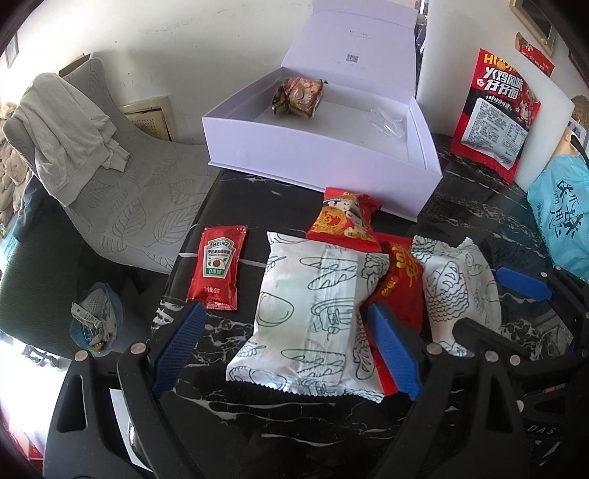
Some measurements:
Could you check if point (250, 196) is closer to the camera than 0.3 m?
yes
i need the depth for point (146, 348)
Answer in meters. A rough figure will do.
0.07 m
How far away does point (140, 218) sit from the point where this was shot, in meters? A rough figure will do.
0.53 m
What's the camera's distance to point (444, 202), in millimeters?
213 mm
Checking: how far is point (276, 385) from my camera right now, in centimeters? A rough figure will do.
10 cm
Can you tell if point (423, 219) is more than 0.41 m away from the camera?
no
